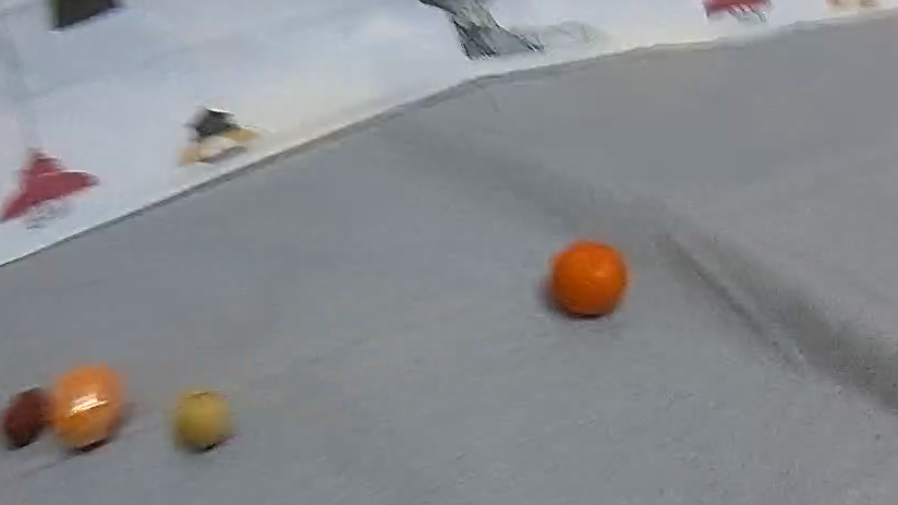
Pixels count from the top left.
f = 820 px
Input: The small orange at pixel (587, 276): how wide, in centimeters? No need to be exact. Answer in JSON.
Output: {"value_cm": 4}
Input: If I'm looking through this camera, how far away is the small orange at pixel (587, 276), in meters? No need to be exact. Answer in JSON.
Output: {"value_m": 0.38}
